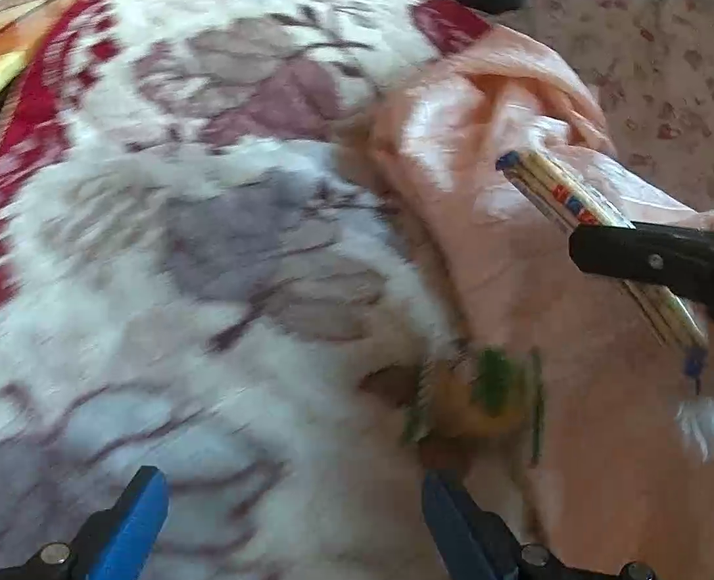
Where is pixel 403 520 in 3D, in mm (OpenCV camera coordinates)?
(22, 92, 144)

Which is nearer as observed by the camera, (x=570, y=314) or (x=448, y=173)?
(x=570, y=314)

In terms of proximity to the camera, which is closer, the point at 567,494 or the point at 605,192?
the point at 567,494

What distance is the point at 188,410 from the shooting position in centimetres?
14.1

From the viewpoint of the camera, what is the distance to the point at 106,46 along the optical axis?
0.816 feet

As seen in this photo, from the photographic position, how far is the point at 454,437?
0.581 ft

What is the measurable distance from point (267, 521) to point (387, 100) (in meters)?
0.309

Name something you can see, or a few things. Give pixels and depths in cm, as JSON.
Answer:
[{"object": "blanket", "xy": [181, 279], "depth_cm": 17.8}, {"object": "pink cloth", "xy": [528, 279], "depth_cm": 20.8}]

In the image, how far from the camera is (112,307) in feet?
0.518

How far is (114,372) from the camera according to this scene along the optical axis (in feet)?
0.460

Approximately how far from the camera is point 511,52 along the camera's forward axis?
0.285 meters

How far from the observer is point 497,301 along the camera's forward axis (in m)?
0.215

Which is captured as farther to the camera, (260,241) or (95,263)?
(260,241)

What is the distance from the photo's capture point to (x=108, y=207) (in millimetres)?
195

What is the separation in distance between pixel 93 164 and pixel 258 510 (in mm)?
237

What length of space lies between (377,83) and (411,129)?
0.252 feet

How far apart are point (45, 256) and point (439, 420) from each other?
0.214 meters

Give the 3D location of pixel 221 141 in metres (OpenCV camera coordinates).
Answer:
(-0.098, -0.117, 0.282)
